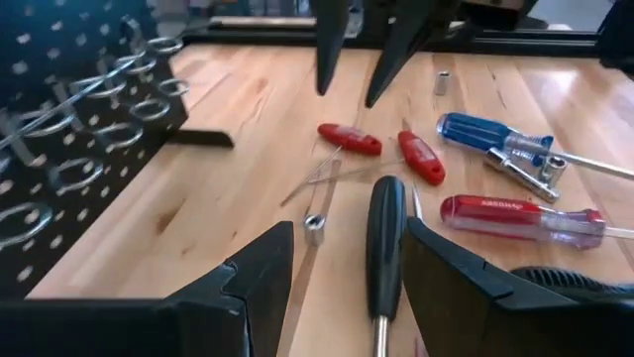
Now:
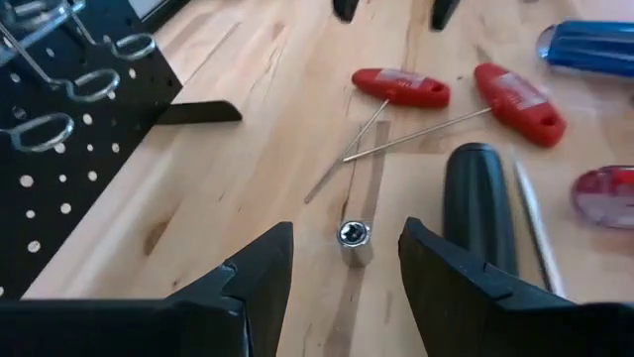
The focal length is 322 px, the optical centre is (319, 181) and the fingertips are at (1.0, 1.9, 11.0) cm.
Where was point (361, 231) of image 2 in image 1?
[318, 221]
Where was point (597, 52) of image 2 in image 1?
[470, 134]
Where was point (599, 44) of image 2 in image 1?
[472, 130]
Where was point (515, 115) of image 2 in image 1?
[418, 164]
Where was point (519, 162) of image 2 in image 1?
[414, 190]
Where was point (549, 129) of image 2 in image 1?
[436, 174]
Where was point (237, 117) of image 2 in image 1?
[230, 145]
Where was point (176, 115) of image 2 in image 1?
[183, 138]
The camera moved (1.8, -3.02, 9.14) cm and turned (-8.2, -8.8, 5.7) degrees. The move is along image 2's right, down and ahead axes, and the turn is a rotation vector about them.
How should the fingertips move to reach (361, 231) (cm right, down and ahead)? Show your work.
Same point in image 1: (318, 221)
Lens distortion: small
With the camera's turn undone = (318, 221) rotated by (8.2, 8.8, -5.7) degrees = (369, 172)
Disparity in y = 172 - 231 = -59 px
Pixels from centre = 172 - 181 = -9 px
Depth = (focal length * move down - pixels from centre * move ahead) / disparity = (322 * (-3.02) - (-9) * 9.14) / (-59) = (-972.44 - (-82.26)) / (-59) = -890.18 / (-59) = 15.1 cm
Right of the camera = (x - centre x) * depth / focal length = (361 - 319) * 15.1 / 322 = 2.0 cm
Down from the camera = (y - centre y) * depth / focal length = (231 - 181) * 15.1 / 322 = 2.3 cm
From the fingertips = (right, down, depth) - fingertips = (2.0, 2.3, 15.1) - (1.0, 1.9, 11.0) = (1.0, 0.4, 4.1) cm
Would closing now pinch that exact spot? no
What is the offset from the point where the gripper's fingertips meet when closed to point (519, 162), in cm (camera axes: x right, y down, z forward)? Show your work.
Same point in image 1: (414, 190)
Lens distortion: small
With the camera's turn undone = (414, 190) rotated by (8.2, 8.8, -5.7) degrees = (470, 130)
Disparity in x = 470 - 519 = -49 px
Pixels from centre = 470 - 319 = 151 px
Depth = (focal length * move right - pixels from centre * move ahead) / disparity = (322 * 1.8 - 151 * 9.14) / (-49) = (579.6 - 1380.14) / (-49) = -800.54 / (-49) = 16.3 cm
Right of the camera = (x - centre x) * depth / focal length = (519 - 319) * 16.3 / 322 = 10.1 cm
Down from the camera = (y - centre y) * depth / focal length = (162 - 181) * 16.3 / 322 = -1.0 cm
From the fingertips = (right, down, depth) - fingertips = (10.1, -1.0, 16.3) - (1.0, 1.9, 11.0) = (9.1, -2.9, 5.3) cm
Would closing now pinch that exact spot? no
